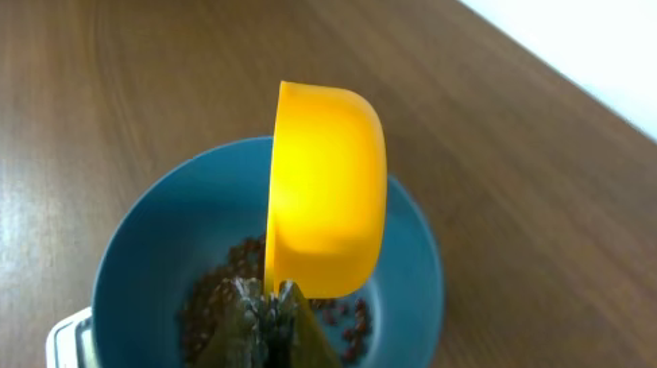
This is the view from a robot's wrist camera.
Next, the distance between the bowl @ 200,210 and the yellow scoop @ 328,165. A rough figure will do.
approx. 18 centimeters
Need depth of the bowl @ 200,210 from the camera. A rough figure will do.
approx. 28 centimeters
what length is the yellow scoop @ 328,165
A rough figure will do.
approx. 6 centimeters
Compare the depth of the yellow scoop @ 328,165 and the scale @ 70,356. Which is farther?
the scale
